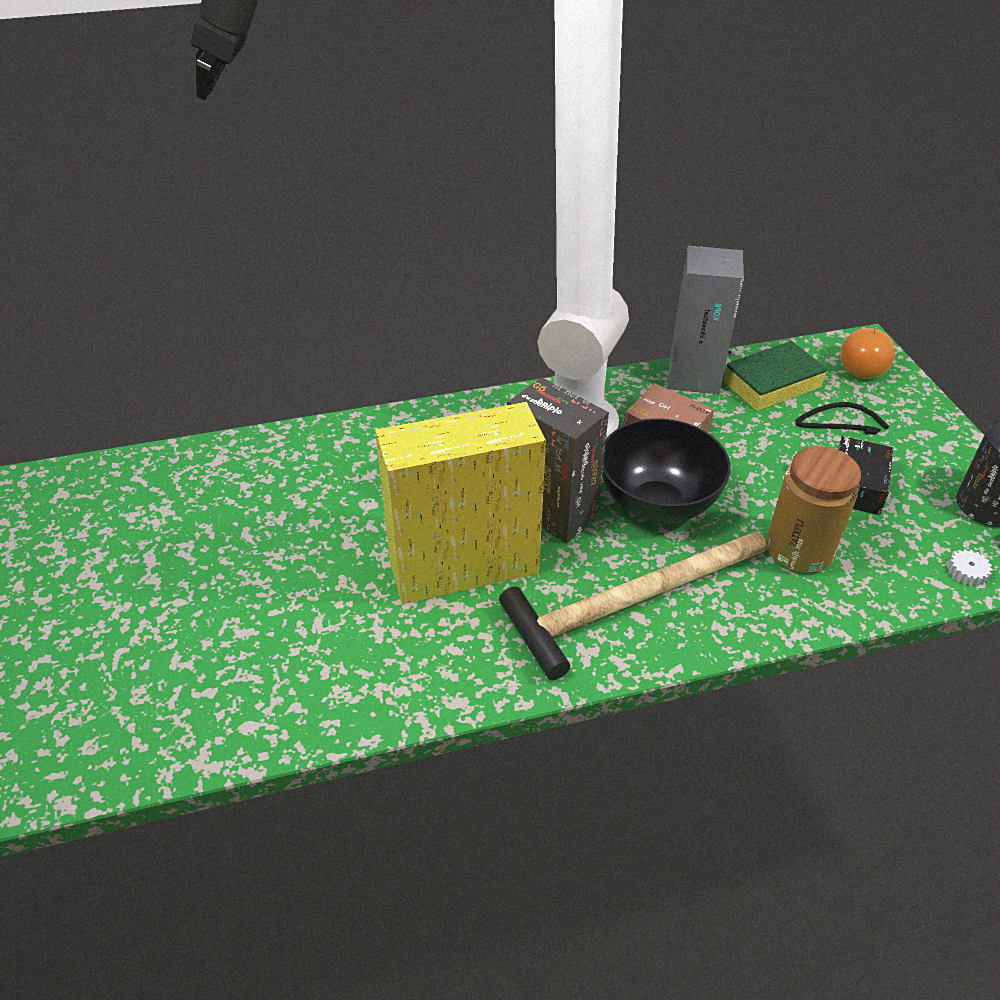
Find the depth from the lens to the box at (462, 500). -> Depth: 3.2 feet.
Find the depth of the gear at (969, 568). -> Depth: 3.5 feet.
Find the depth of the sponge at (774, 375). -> Depth: 4.2 feet.
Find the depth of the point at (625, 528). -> Depth: 3.7 feet.
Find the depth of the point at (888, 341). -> Depth: 4.3 feet.
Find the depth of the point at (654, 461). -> Depth: 3.9 feet.
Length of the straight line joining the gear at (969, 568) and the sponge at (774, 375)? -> Somewhere around 1.2 feet.
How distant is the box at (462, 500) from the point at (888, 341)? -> They're about 2.3 feet apart.
